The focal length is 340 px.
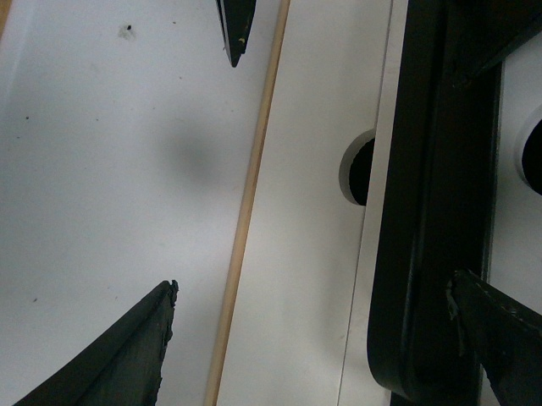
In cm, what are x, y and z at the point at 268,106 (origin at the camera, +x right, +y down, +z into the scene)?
(-0.2, -7.8, 26.2)

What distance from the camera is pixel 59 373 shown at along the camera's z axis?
0.064 m

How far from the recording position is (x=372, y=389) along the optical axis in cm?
13.6

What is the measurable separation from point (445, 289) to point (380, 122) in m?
0.090

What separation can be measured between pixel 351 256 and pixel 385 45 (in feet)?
0.365

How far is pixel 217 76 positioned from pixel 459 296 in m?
0.218

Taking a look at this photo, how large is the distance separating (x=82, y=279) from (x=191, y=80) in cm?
14.9

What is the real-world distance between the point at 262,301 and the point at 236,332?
0.111 ft

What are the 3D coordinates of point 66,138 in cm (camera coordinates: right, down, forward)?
(-11.7, -3.9, 19.1)

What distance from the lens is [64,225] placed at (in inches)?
7.46

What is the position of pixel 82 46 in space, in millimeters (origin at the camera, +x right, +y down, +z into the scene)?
(-111, -95, 196)

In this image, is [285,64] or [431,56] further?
[285,64]

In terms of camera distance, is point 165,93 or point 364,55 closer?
point 364,55

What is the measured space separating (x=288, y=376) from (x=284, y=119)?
0.539ft

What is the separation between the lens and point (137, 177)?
0.703ft

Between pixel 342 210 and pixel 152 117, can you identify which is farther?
pixel 152 117

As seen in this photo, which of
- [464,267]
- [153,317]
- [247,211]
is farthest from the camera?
[247,211]

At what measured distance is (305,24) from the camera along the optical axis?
0.247 metres

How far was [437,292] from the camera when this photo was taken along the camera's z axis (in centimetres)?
10.3

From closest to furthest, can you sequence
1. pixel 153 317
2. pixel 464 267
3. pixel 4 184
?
pixel 153 317 → pixel 464 267 → pixel 4 184

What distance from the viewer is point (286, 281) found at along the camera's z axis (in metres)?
0.197

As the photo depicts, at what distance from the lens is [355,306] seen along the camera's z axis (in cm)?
15.3

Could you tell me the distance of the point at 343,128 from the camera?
0.615 ft
